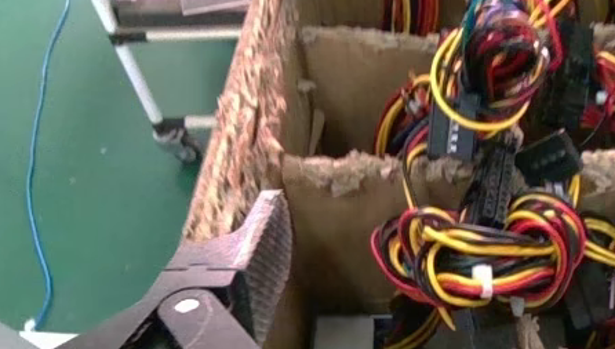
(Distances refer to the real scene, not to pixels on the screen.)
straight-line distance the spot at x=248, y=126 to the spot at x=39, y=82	1.84 m
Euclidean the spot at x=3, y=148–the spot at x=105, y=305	0.62 m
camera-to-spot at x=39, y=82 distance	1.90 m
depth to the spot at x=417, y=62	0.29 m
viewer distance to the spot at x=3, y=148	1.74 m
